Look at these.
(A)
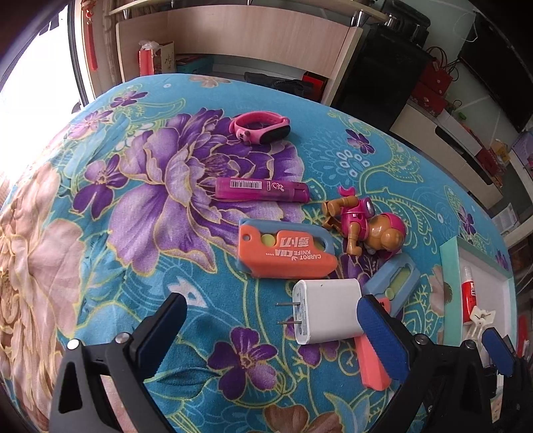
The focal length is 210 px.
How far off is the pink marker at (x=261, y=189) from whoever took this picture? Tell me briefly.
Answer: That's 16.7 cm.
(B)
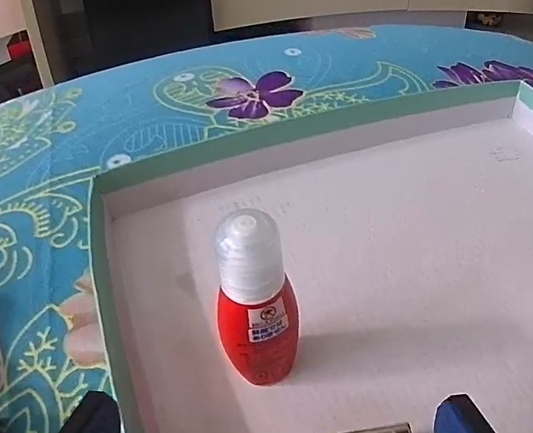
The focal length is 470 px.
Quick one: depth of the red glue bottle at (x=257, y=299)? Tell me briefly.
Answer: It's about 13.6 cm away.
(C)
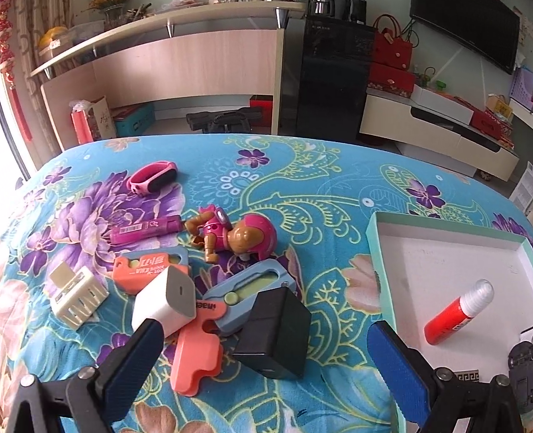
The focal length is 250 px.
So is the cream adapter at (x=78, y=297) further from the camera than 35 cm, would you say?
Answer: no
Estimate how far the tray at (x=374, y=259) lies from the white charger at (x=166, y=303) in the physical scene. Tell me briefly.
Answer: They're about 17.3 cm apart.
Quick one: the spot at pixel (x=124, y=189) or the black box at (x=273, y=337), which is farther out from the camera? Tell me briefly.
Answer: The spot at pixel (x=124, y=189) is further away.
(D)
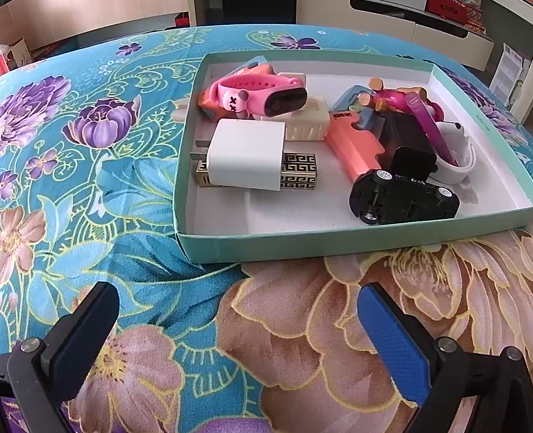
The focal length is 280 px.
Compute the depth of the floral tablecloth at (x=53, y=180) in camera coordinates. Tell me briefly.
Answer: The floral tablecloth at (x=53, y=180) sits about 19.2 cm away.
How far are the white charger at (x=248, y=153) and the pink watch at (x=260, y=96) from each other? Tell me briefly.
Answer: About 4.0 cm, straight-line.
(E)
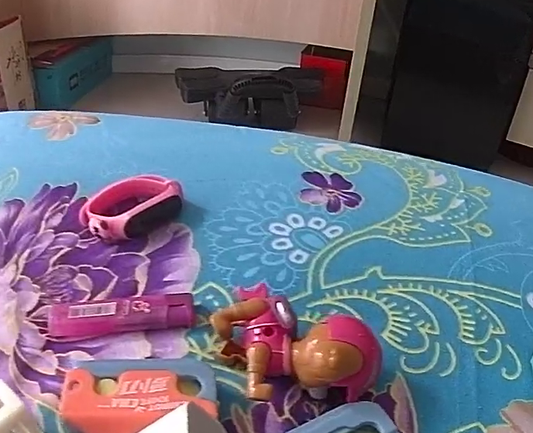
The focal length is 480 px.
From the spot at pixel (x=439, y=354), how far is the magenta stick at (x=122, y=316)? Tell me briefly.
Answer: Roughly 17.0 cm in a straight line.
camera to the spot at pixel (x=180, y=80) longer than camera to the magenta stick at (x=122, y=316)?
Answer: yes
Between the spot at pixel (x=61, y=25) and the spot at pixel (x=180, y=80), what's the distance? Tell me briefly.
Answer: roughly 56.1 cm
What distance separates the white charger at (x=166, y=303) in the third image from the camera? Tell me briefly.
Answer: Depth: 13.5 cm.
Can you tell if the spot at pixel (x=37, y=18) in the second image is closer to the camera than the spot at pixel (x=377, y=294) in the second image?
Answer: no
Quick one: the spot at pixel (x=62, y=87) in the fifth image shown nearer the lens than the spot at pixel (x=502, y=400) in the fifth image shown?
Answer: no
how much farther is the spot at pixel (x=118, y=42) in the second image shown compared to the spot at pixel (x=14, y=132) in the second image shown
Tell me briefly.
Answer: That's about 84.8 cm.
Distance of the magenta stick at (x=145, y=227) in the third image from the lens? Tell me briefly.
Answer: That's 22.7 cm.
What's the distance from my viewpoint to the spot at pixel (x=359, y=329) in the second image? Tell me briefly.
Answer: That's 18.9 cm.
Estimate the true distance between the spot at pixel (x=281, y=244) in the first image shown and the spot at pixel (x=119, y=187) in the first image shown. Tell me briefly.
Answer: The distance is about 15.7 cm.
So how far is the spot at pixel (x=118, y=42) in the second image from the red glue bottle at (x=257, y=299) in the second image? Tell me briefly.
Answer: I get 121.1 cm.
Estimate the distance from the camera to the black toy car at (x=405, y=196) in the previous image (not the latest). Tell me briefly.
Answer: About 15.9 cm.
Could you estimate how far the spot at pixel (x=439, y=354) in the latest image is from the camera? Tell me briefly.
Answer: It's about 23.5 cm away.
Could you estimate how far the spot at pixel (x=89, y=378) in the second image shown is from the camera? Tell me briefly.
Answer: 17.9 cm or so.
